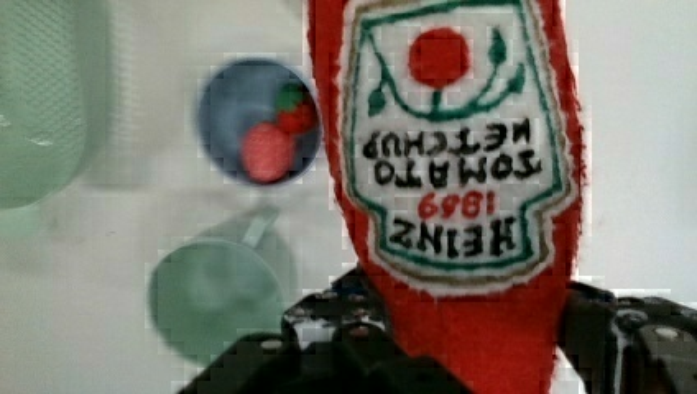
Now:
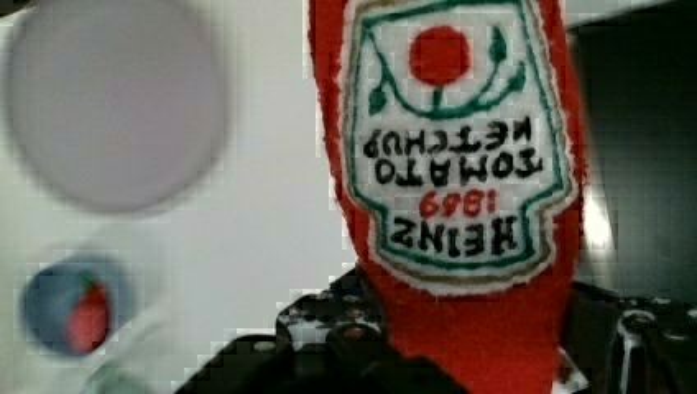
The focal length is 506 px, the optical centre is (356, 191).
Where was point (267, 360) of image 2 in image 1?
on the gripper
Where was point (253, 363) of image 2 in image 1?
on the gripper
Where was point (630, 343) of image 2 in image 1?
on the gripper
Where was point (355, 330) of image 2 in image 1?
on the gripper
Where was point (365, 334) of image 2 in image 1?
on the gripper
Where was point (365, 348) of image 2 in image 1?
on the gripper
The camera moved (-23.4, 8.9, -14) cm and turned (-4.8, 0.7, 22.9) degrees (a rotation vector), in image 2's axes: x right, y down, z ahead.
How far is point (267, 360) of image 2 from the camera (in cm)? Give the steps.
Same point in image 1: it moves with the camera, so can't triangulate
Depth ≈ 9.9 cm
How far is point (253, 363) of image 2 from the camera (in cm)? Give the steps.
Same point in image 1: it moves with the camera, so can't triangulate
Depth ≈ 9.8 cm
